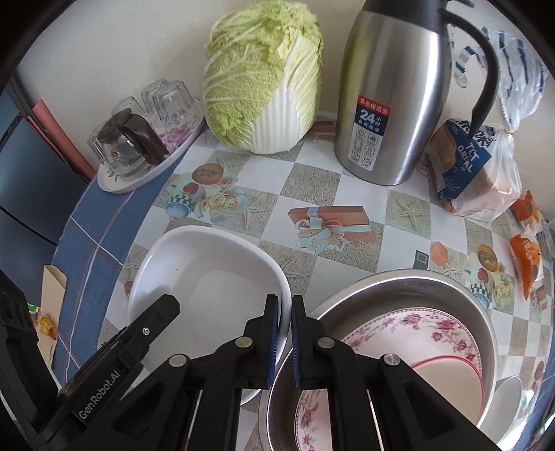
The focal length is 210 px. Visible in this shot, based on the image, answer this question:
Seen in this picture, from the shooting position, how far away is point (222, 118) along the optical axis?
200 millimetres

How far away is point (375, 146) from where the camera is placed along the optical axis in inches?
8.01

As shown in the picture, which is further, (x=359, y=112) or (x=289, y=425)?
(x=359, y=112)

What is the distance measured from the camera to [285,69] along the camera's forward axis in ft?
0.482

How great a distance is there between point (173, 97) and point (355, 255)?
389mm

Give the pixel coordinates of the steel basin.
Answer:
(482, 314)

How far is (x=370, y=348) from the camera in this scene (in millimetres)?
154

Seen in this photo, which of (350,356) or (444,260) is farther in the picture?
(444,260)

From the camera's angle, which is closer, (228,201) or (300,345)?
(300,345)

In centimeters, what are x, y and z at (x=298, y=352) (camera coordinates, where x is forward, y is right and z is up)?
(7.3, 0.7, -4.1)

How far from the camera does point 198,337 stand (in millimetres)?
152

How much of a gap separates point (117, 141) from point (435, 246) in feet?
1.587

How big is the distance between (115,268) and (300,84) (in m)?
0.337

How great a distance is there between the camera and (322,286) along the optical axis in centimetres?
21.2

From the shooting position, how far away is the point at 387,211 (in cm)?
23.7

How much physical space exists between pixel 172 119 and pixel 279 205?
0.294m

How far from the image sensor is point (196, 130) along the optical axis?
32.4 centimetres

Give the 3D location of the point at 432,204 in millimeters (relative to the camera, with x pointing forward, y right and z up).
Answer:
(235, 207, 55)
